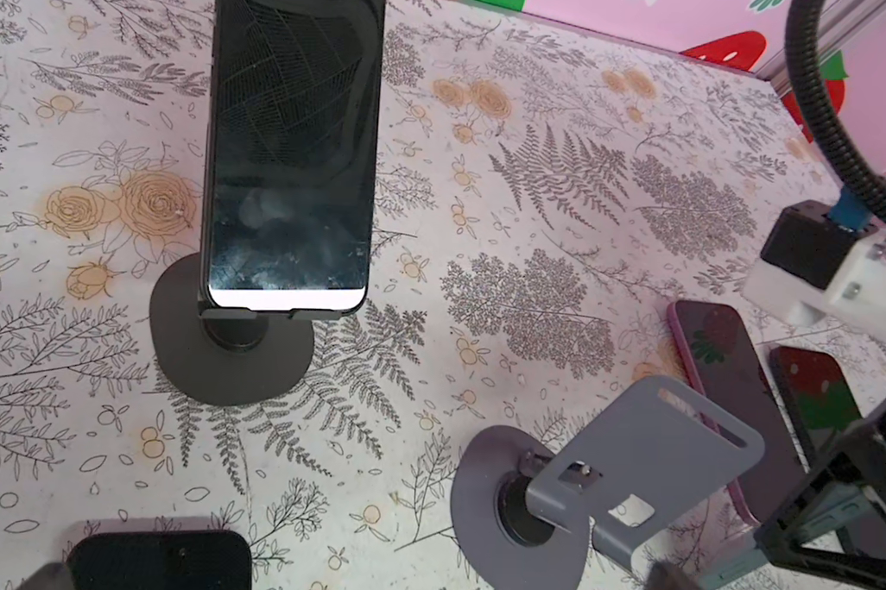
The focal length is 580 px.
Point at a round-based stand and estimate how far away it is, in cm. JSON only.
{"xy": [226, 360], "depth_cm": 28.0}
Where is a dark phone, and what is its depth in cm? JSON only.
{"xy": [710, 335], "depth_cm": 40.7}
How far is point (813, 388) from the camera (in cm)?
42.3
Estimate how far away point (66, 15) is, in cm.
34.6
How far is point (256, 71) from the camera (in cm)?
22.5
